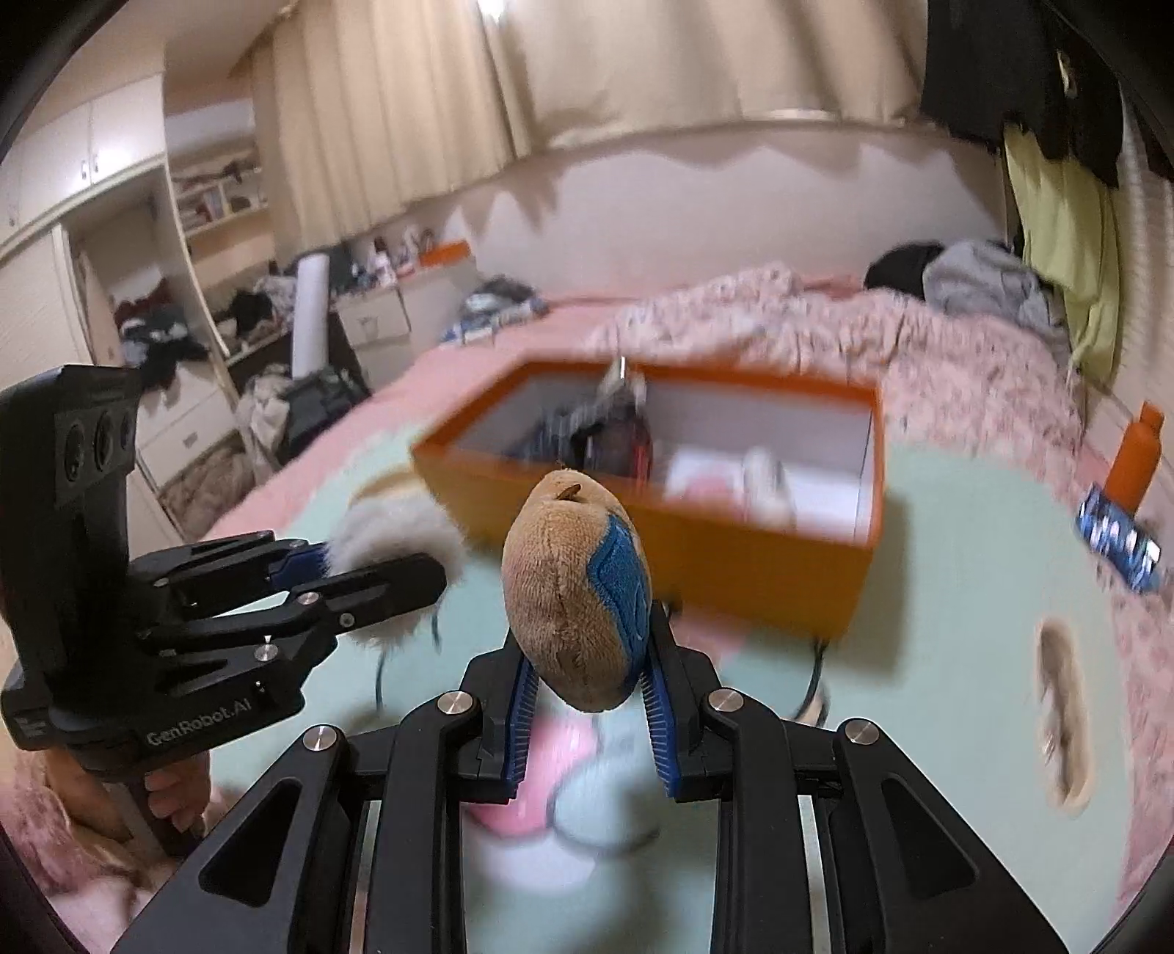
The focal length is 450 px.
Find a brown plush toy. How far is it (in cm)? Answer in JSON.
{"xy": [577, 588], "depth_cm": 8.2}
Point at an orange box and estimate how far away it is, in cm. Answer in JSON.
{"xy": [800, 581], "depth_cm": 15.9}
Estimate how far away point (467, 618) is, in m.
0.232
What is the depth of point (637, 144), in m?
1.075
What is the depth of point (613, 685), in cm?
9.1
